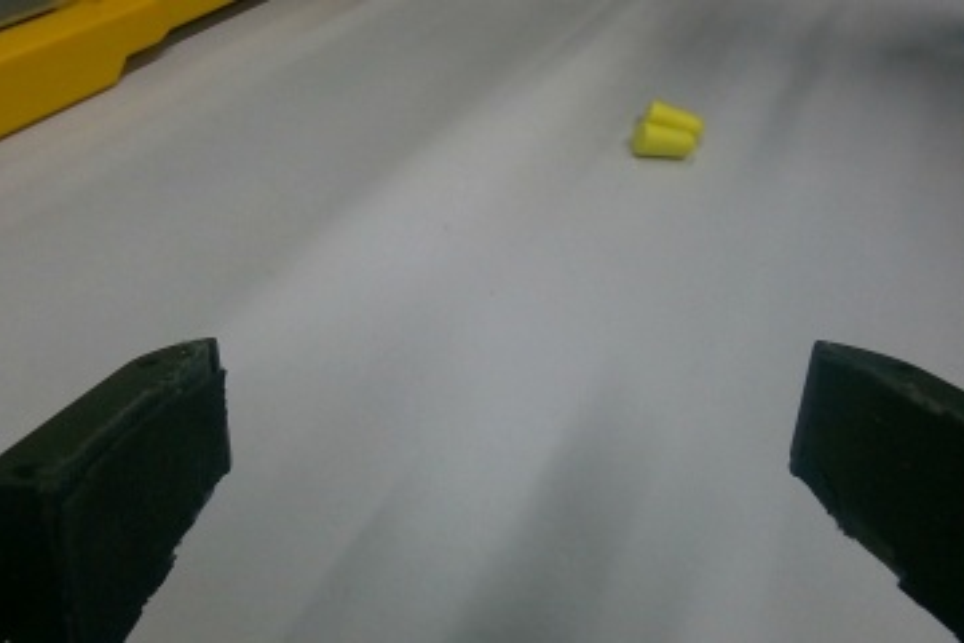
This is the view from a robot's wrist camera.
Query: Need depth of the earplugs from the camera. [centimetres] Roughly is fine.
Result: The earplugs sits about 23 centimeters away.
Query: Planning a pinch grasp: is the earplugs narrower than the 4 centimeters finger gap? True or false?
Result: True
